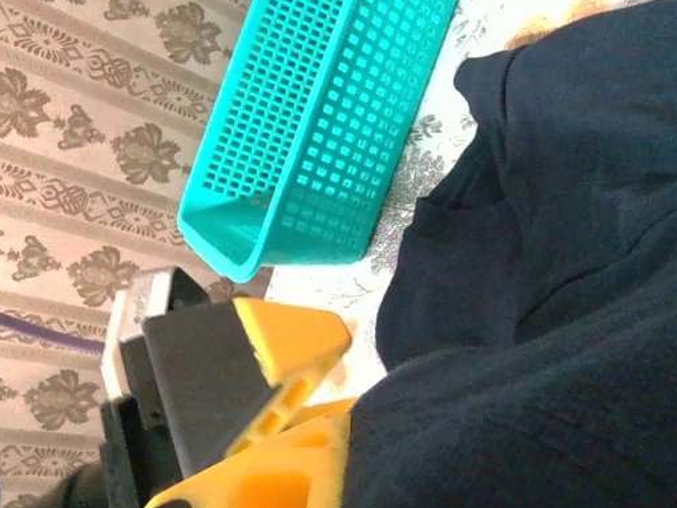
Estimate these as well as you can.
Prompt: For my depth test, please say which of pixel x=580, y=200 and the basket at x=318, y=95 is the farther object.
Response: The basket at x=318, y=95

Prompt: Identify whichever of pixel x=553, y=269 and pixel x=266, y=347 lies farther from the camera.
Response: Pixel x=553, y=269

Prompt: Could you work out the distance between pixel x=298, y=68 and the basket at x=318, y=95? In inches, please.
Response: 10.3 inches

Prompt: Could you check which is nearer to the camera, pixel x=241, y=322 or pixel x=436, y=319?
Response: Pixel x=241, y=322

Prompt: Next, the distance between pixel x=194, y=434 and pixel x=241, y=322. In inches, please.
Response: 1.4 inches

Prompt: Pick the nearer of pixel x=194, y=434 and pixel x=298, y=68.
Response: Pixel x=194, y=434

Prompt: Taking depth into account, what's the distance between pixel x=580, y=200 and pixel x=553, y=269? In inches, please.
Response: 1.6 inches

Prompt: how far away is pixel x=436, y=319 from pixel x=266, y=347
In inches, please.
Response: 6.8 inches

